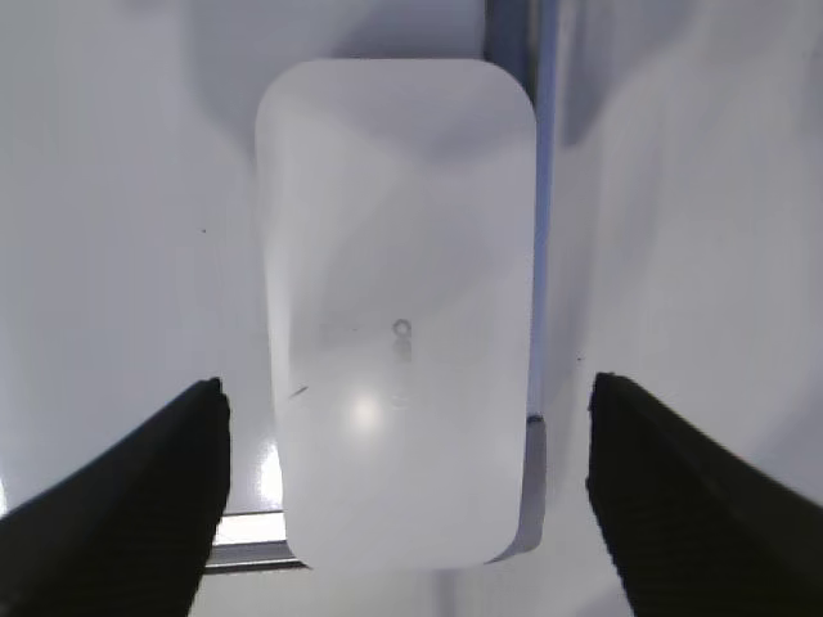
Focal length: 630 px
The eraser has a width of 0.059 m.
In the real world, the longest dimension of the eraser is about 0.129 m.
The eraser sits 0.143 m from the camera.
